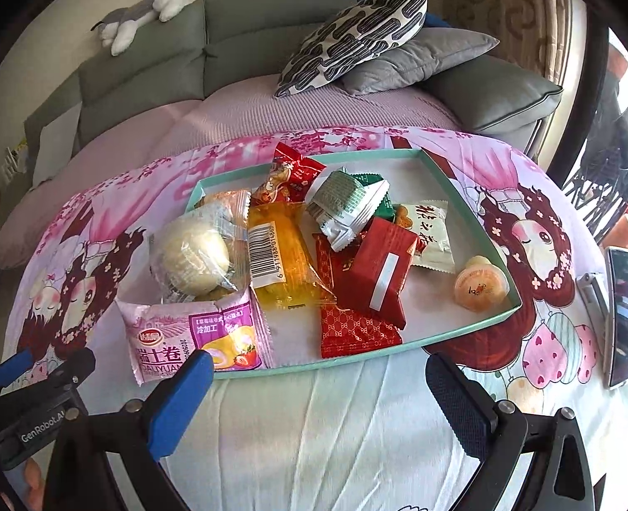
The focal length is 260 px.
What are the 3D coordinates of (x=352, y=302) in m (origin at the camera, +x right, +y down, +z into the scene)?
(0.029, 0.035, 0.187)

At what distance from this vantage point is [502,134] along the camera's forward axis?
1.326ft

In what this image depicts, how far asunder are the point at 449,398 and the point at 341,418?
0.101m

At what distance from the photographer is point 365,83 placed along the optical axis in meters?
0.463

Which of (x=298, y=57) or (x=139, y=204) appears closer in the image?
(x=139, y=204)

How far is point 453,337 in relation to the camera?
17.8 centimetres

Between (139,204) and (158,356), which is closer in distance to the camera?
(158,356)

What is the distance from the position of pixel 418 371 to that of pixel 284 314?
0.117 metres

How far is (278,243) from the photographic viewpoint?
0.194m

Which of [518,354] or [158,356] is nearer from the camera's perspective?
[158,356]

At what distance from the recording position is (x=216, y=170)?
0.356 metres

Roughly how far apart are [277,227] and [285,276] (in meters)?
0.042

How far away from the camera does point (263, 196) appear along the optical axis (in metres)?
0.254

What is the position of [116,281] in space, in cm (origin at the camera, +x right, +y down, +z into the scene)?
(-24.7, 2.7, 24.8)

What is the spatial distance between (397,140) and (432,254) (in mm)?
234

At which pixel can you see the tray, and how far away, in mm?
[472, 230], 225 mm

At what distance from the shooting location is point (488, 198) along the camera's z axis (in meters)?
0.278

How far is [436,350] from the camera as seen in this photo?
174 mm
